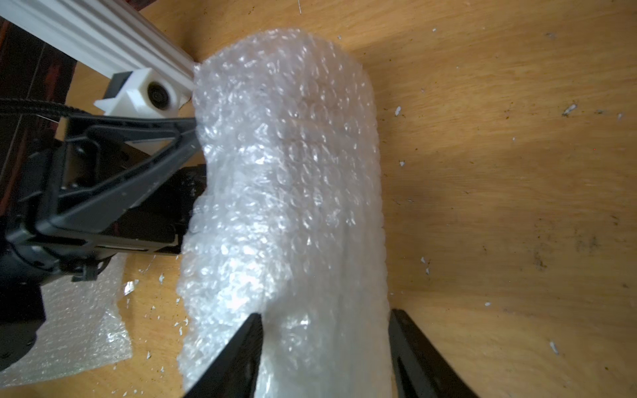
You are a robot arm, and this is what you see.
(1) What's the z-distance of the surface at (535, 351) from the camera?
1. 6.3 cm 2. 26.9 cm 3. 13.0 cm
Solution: 3.
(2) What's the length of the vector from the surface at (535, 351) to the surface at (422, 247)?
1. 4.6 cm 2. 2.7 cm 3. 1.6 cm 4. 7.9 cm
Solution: 4.
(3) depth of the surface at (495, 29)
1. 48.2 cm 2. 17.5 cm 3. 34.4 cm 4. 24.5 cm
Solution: 2.
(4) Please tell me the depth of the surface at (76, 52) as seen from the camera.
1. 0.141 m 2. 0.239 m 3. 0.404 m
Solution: 2.
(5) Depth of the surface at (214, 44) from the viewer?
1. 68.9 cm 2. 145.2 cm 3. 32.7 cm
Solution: 3.
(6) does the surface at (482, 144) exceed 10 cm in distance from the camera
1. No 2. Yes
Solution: 2.
